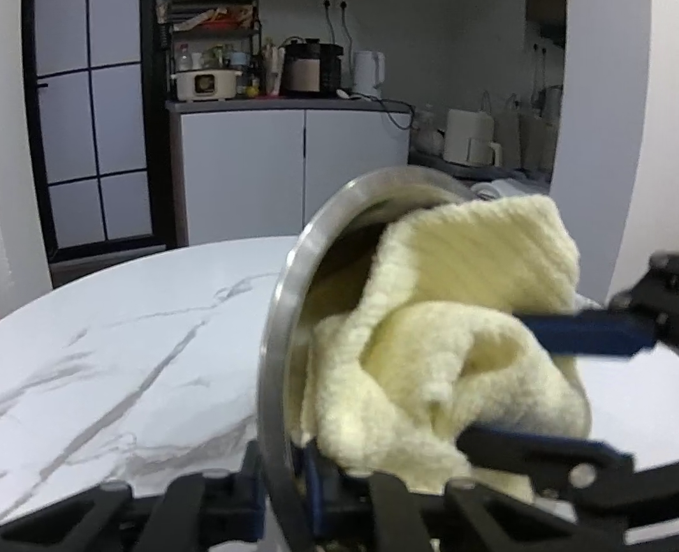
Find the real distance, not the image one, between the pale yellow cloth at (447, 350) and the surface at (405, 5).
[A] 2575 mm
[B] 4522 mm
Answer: A
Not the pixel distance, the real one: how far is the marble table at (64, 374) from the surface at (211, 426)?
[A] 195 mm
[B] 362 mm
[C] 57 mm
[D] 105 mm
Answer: D
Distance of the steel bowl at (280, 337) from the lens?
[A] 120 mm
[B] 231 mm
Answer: A
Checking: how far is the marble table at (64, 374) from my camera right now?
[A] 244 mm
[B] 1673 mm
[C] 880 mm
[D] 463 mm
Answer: A
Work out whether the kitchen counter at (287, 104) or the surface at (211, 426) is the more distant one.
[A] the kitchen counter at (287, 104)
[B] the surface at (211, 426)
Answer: A
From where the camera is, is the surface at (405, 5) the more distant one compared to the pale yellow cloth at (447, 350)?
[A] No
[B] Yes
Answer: B
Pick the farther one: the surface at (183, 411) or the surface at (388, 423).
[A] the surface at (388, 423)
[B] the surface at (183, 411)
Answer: B
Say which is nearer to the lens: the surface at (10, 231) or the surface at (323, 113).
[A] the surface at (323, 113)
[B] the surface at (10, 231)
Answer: B
